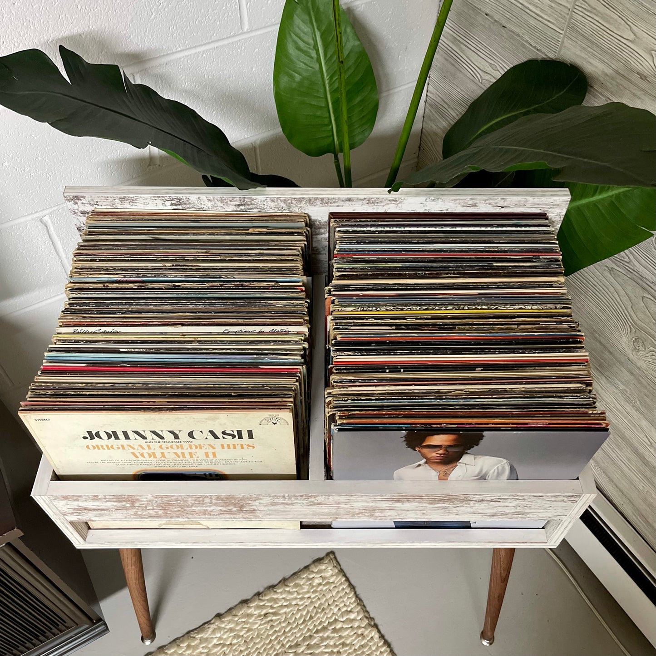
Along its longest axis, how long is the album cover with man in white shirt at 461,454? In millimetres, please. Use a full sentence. The real-world length of the album cover with man in white shirt at 461,454 comes to approximately 310 millimetres.
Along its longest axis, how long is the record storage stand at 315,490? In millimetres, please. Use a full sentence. The real-world length of the record storage stand at 315,490 comes to approximately 696 millimetres.
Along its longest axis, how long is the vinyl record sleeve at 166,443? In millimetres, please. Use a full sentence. The real-world length of the vinyl record sleeve at 166,443 comes to approximately 308 millimetres.
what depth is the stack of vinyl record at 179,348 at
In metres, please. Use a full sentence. The z-distance from the camera to the stack of vinyl record at 179,348 is 1.055 metres.
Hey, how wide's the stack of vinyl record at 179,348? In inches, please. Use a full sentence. For the stack of vinyl record at 179,348, the width is 14.8 inches.
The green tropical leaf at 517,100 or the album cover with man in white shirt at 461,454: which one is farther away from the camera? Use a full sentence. As for the green tropical leaf at 517,100 and the album cover with man in white shirt at 461,454, the farther away is the green tropical leaf.
